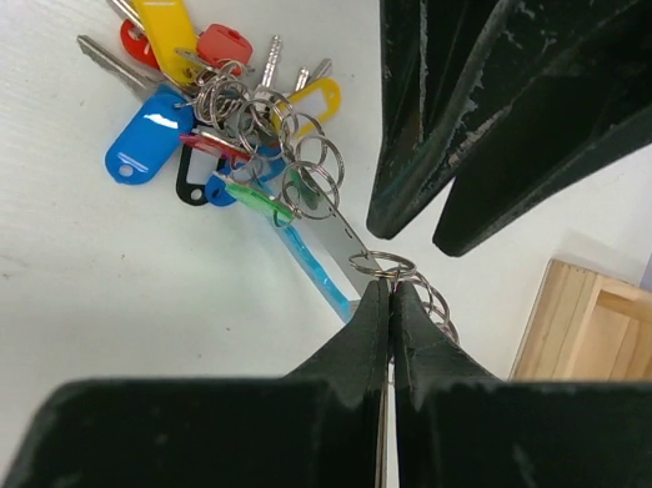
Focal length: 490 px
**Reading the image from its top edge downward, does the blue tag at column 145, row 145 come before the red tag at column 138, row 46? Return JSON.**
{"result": "no"}

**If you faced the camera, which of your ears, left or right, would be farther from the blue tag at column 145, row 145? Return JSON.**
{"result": "left"}

